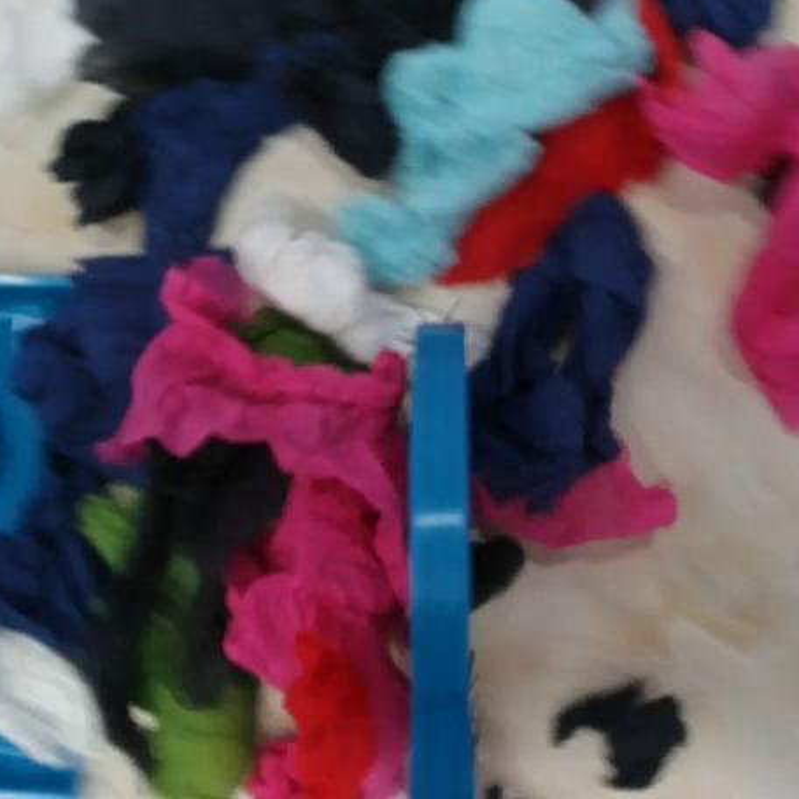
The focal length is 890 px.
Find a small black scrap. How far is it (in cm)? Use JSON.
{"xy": [617, 729], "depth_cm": 20.1}
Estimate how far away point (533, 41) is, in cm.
18.7
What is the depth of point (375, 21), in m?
0.20
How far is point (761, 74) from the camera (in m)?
0.19
